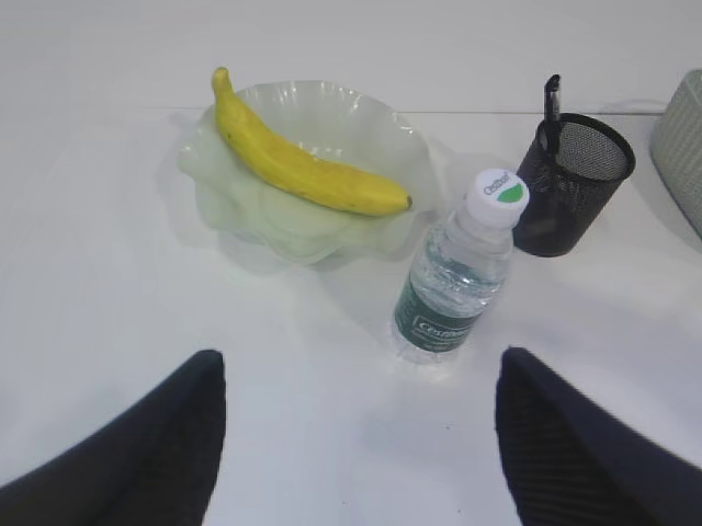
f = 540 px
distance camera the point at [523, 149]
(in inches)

The camera is 23.5 inches from the point at [523, 149].

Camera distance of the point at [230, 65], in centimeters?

About 62.4 centimeters.

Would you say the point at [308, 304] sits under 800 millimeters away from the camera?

yes

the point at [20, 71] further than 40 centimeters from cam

yes

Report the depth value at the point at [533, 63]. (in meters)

Its depth is about 0.704 meters.

